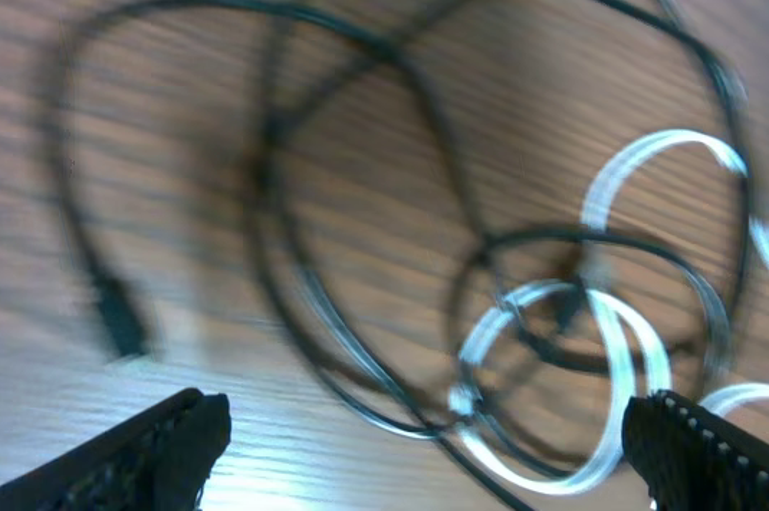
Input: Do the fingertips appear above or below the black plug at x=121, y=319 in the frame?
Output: below
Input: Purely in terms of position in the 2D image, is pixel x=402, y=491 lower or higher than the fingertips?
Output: lower
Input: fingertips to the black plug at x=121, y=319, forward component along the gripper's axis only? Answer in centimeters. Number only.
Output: 4.8
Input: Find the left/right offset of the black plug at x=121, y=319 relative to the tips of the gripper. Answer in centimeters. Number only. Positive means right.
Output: -9.4
